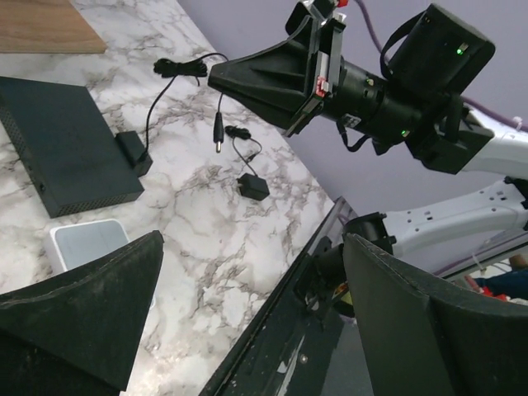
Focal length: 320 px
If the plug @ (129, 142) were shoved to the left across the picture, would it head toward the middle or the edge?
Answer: The edge.
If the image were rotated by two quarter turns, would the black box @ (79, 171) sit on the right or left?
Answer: Right.
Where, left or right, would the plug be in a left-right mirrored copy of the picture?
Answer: Right.
